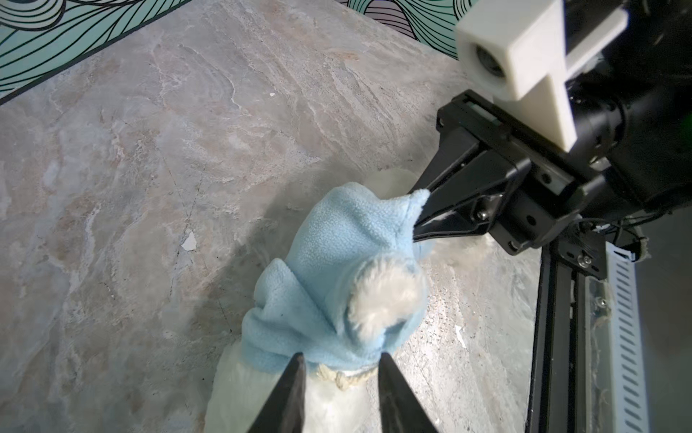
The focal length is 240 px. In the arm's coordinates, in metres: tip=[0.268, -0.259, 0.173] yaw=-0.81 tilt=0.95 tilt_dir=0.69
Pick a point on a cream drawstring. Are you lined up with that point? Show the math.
Cream drawstring: pixel (344, 381)
Spot straight below the gripper: (330, 362)
Error right in the picture ~ 0.009 m
Error up in the picture ~ -0.010 m
Picture right, in the arm's axes = (cos(yaw), sin(yaw)) = (cos(-0.81), sin(-0.81)) = (0.689, -0.724)
Picture up, in the arm's axes = (-sin(yaw), cos(yaw)) = (0.724, 0.689)
Move = error right * picture right + error up * picture up = 0.009 * (0.689, -0.724) + (-0.010) * (0.724, 0.689) = (-0.001, -0.013) m
Target = tip + move = (0.268, -0.259) + (-0.001, -0.013) = (0.267, -0.272) m
Distance to move = sqrt((-0.001)**2 + (-0.013)**2) = 0.013 m
Lined up (within 0.02 m)? 0.013 < 0.02, so yes
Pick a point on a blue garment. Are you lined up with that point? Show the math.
Blue garment: pixel (356, 227)
Spot straight below the gripper: (330, 362)
Error right in the picture ~ 0.014 m
Error up in the picture ~ 0.068 m
Picture right, in the arm's axes = (cos(yaw), sin(yaw)) = (cos(-0.81), sin(-0.81)) = (0.689, -0.724)
Picture up, in the arm's axes = (-sin(yaw), cos(yaw)) = (0.724, 0.689)
Move = error right * picture right + error up * picture up = 0.014 * (0.689, -0.724) + 0.068 * (0.724, 0.689) = (0.059, 0.037) m
Target = tip + move = (0.268, -0.259) + (0.059, 0.037) = (0.327, -0.222) m
Distance to move = sqrt(0.059**2 + 0.037**2) = 0.070 m
Lined up (within 0.02 m)? 0.070 >= 0.02, so no
